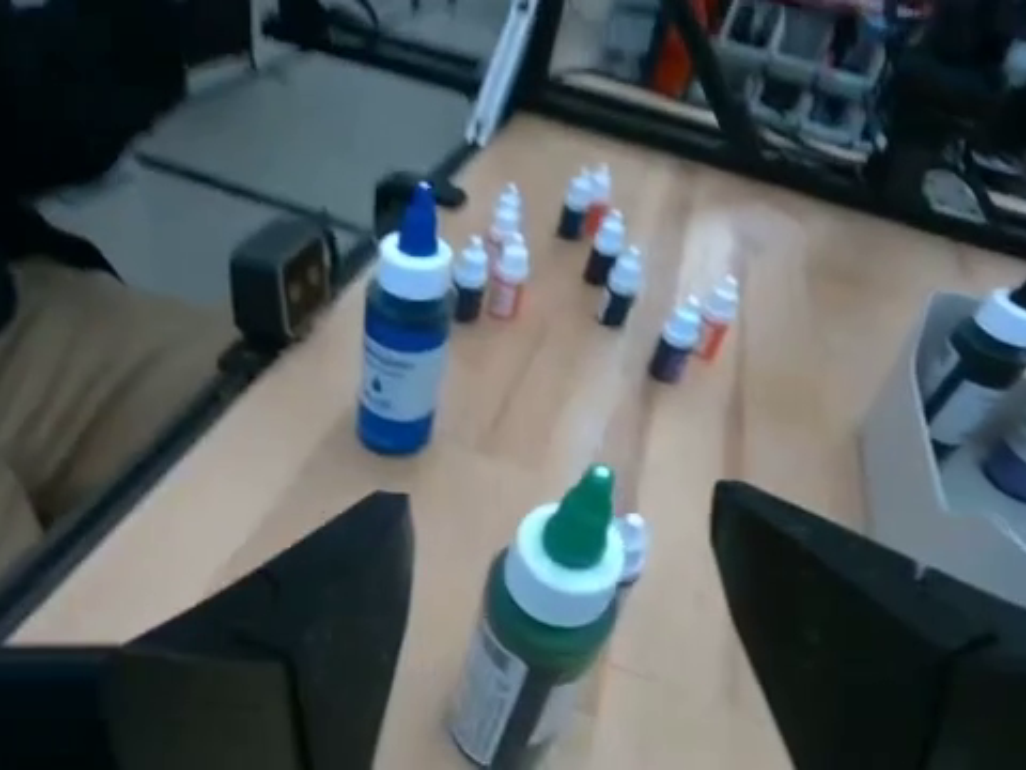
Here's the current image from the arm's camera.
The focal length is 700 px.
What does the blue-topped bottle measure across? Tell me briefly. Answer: 33 millimeters wide.
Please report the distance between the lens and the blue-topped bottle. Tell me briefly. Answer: Estimated at 263 millimeters.
